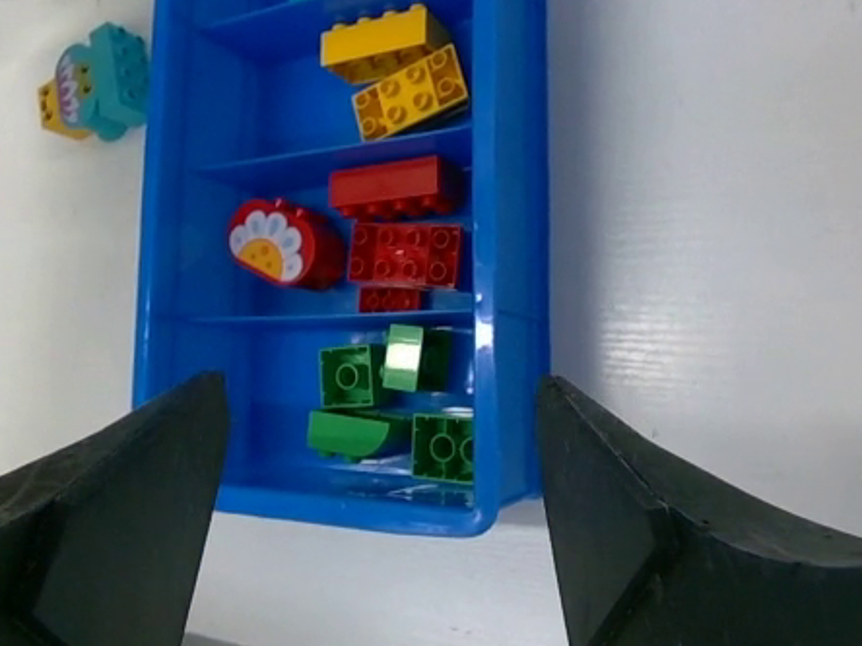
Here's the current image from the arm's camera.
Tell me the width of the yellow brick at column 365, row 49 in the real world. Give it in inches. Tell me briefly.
I'd put it at 1.2 in.
